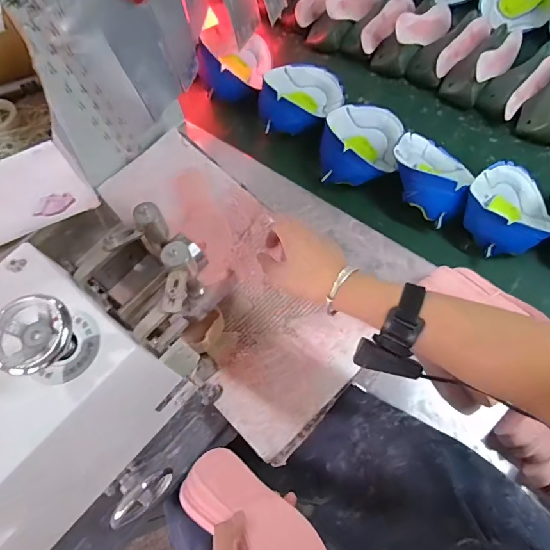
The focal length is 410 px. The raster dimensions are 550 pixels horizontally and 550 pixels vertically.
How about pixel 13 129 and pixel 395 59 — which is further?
pixel 395 59

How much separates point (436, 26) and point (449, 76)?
13.2cm

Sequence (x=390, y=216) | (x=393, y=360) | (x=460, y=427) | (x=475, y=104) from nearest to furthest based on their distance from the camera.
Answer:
(x=393, y=360)
(x=460, y=427)
(x=390, y=216)
(x=475, y=104)

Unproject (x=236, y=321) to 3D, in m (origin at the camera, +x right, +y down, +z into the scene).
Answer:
(-0.061, 0.078, 0.650)

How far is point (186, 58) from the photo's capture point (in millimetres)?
779

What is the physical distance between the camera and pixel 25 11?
0.54m

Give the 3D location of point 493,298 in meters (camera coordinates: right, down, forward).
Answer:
(0.317, 0.038, 0.577)

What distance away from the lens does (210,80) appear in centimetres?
87.0

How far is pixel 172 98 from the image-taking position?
79.1 cm

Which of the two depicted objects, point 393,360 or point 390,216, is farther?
point 390,216

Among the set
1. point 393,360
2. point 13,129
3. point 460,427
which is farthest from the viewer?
point 460,427

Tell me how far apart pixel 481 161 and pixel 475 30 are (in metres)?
0.28

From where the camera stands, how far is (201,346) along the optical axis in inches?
22.99

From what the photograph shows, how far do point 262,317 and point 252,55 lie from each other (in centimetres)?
62.3

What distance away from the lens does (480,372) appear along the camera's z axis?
0.38 metres

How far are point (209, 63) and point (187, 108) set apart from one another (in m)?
0.11

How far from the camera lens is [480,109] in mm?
848

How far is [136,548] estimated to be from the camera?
1115mm

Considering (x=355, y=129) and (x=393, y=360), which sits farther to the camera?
(x=355, y=129)

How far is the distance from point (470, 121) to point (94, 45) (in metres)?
0.68

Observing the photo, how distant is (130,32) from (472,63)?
62.7 cm

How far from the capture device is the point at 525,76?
0.79m

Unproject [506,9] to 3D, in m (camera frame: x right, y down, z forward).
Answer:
(0.533, -0.601, 0.983)
